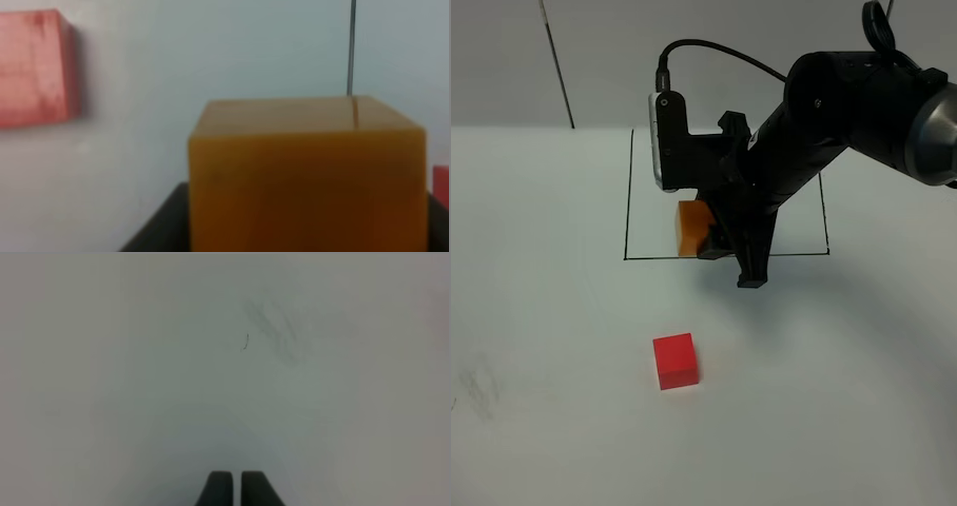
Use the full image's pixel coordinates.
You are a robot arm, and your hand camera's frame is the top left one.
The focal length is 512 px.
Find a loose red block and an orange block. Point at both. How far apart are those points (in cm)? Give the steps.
Loose red block: at (34, 68), depth ≈ 19.6 cm
Orange block: at (307, 185), depth ≈ 9.5 cm
Gap in the image plane ≈ 9.9 cm
Depth gap = 19.6 - 9.5 = 10.1 cm
Straight-line distance = sqrt(gap in the image plane^2 + depth gap^2) = sqrt(9.9^2 + 10.1^2) = 14.1 cm
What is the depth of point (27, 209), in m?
0.22
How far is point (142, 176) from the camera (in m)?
0.23
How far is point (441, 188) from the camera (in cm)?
26.3
